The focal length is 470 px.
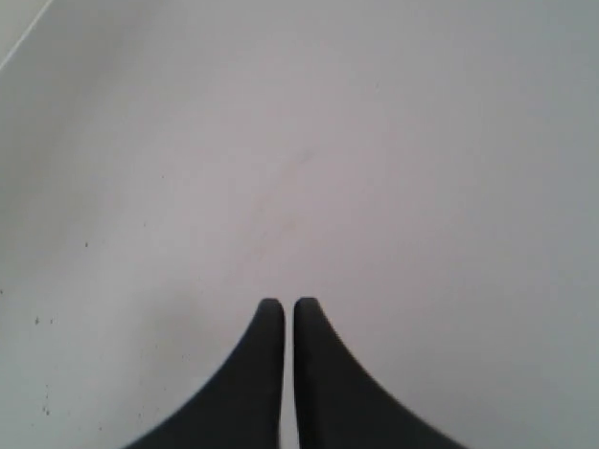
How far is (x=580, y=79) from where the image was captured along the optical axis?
12.90 inches

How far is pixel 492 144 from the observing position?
1.066ft

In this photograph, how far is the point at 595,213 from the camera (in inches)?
11.26

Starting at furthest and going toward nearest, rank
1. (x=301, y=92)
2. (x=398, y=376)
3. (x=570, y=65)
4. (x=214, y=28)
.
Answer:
(x=214, y=28) > (x=301, y=92) > (x=570, y=65) > (x=398, y=376)

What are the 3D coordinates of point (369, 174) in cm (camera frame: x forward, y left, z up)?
(34.2, -5.1, 3.6)

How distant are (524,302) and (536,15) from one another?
0.752 ft

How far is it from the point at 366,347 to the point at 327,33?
0.913 ft

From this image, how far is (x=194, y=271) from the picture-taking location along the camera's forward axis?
351 mm

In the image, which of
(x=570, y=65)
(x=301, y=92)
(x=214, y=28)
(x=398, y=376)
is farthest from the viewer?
(x=214, y=28)

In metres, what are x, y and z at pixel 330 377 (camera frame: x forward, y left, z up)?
(0.082, -0.005, -0.026)

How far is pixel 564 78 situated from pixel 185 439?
1.179 ft

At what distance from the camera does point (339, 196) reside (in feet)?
1.121

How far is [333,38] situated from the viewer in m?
0.414

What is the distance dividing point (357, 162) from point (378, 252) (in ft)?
0.242

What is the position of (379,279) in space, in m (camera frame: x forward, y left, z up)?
(0.308, -0.051, -0.035)

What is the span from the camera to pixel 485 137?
0.329 metres

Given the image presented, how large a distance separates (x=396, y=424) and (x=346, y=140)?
30.7 centimetres

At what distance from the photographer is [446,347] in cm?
28.0

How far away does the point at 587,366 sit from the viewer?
0.838ft

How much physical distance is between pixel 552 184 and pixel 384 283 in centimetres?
12.3

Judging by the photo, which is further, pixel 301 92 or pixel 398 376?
pixel 301 92

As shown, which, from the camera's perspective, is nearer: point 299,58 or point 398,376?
point 398,376

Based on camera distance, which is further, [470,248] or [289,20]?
[289,20]
